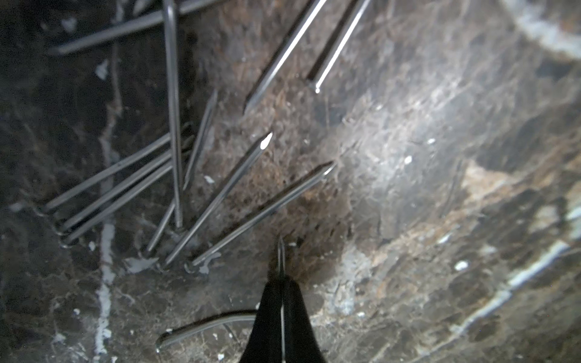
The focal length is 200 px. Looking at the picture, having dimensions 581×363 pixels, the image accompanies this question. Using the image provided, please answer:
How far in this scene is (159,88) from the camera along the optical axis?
0.214ft

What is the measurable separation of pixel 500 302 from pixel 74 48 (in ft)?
0.604

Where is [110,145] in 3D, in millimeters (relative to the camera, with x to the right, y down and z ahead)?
(-64, -11, 74)

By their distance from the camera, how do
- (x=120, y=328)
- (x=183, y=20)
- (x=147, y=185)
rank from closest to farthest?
1. (x=183, y=20)
2. (x=147, y=185)
3. (x=120, y=328)

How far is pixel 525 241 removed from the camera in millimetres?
77

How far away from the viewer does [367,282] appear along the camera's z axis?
0.091 meters

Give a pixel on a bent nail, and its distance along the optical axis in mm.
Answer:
(204, 327), 112 mm

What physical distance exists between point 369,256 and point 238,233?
0.055 meters

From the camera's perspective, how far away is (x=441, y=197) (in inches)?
2.86

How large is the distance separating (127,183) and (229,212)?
4.1 cm

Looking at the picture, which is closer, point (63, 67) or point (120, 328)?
point (63, 67)

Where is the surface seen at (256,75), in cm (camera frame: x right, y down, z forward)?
(-0.9, -2.9, 6.2)

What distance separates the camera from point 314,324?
4.13 inches

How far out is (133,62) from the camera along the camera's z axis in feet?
0.206

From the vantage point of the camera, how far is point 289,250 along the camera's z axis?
8.7 cm

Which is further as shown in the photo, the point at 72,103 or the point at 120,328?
the point at 120,328

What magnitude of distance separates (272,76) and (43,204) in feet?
0.363

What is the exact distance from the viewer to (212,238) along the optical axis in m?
0.087
